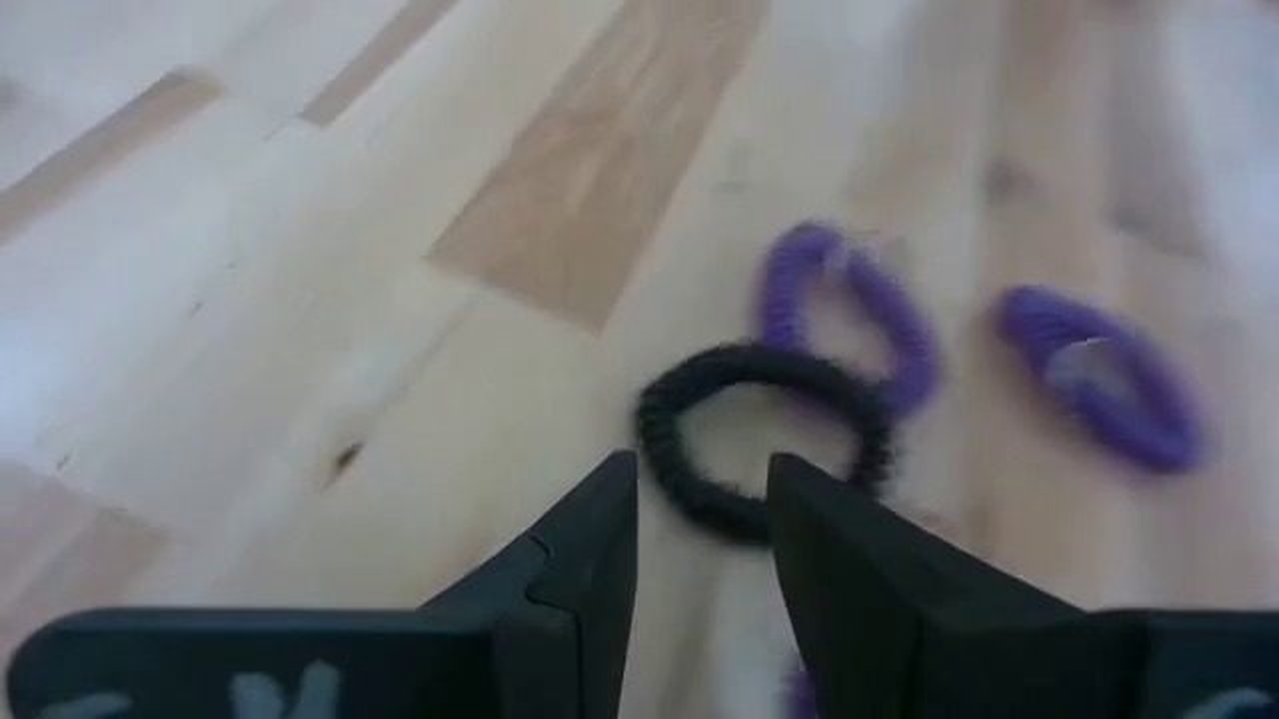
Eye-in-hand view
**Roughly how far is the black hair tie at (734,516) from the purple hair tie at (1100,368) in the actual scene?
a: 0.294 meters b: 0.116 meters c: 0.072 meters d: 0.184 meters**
b

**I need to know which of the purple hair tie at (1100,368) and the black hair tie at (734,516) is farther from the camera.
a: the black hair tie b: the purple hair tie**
b

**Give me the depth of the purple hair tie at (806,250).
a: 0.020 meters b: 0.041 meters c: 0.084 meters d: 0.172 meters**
d

